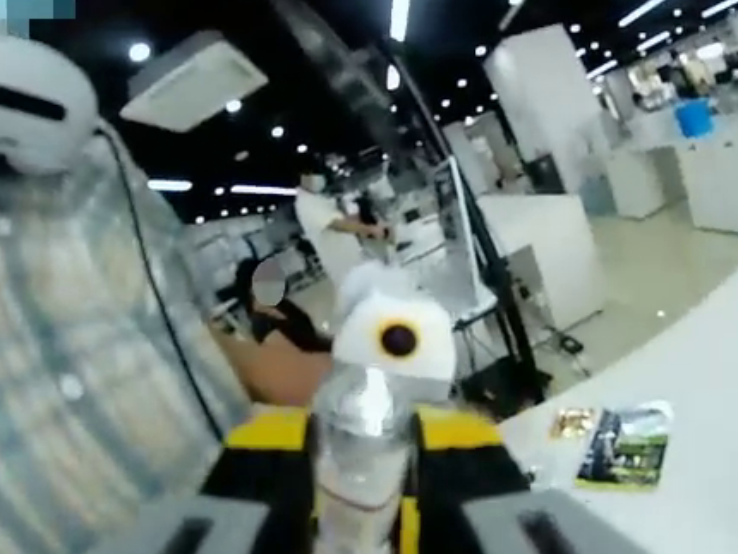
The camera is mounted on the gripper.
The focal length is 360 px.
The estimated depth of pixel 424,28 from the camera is 322 centimeters.
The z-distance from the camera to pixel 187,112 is 247 centimeters.
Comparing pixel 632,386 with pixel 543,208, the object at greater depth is pixel 543,208.
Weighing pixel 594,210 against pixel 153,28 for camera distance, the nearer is pixel 153,28.
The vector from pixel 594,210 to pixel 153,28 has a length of 468 centimeters.
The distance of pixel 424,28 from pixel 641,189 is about 284 centimeters.
